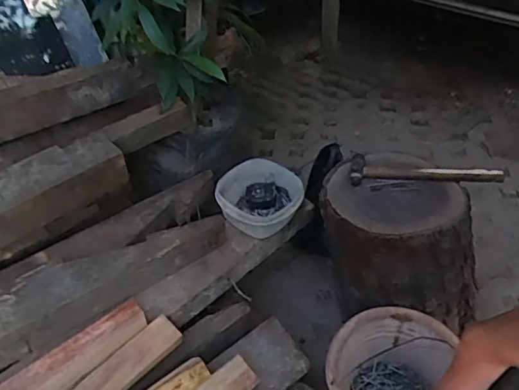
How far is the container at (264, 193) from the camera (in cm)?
108.6
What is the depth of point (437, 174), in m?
0.993
